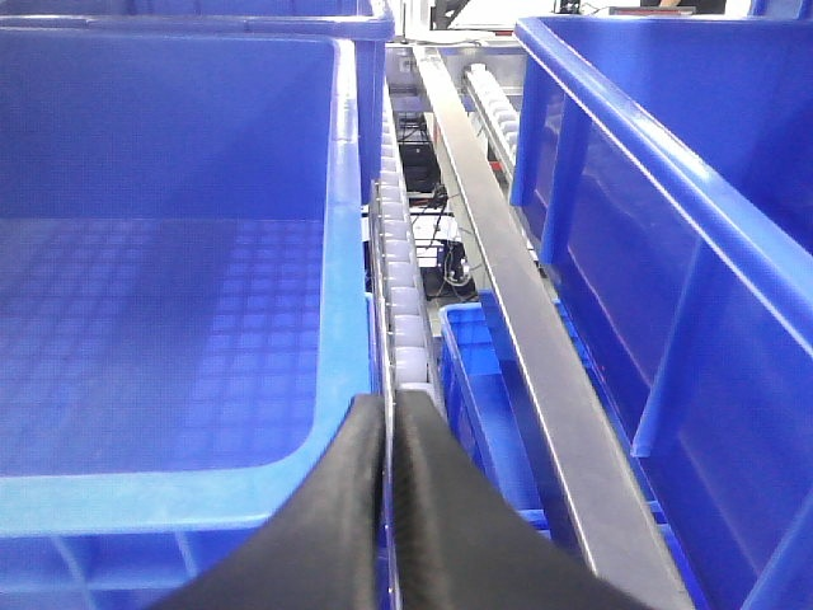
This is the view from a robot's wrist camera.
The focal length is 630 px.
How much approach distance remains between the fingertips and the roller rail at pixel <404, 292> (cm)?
36.4 cm
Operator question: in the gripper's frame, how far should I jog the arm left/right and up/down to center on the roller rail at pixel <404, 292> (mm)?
right by 16 mm / down by 126 mm
